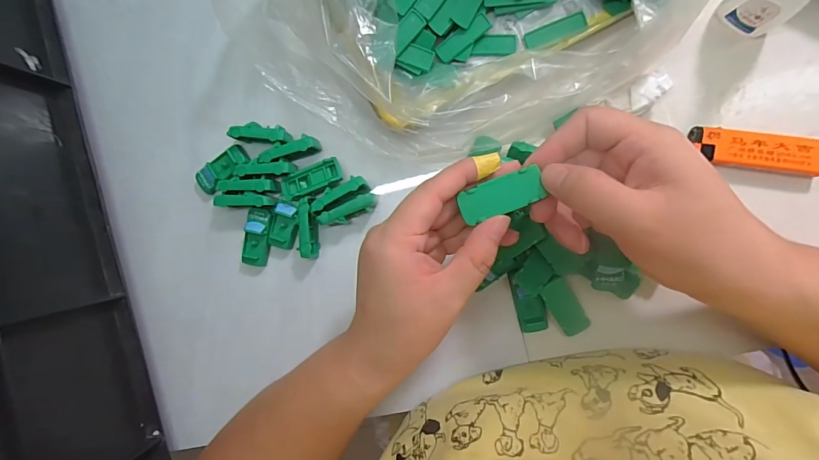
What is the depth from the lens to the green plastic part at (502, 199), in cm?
21.2
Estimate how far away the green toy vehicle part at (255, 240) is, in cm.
31.2
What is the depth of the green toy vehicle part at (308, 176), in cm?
30.2
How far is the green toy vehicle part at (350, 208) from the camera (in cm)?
29.6
